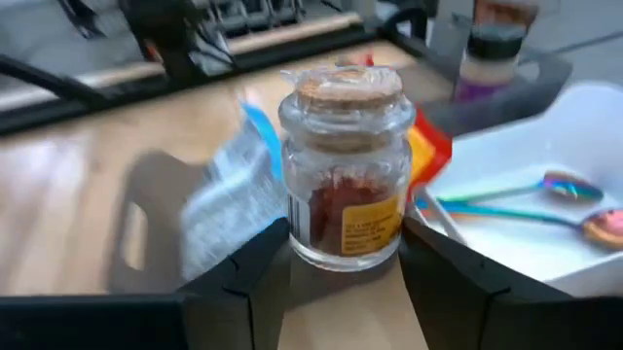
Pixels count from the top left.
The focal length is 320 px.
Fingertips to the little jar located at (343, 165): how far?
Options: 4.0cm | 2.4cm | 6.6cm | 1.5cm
4.0cm

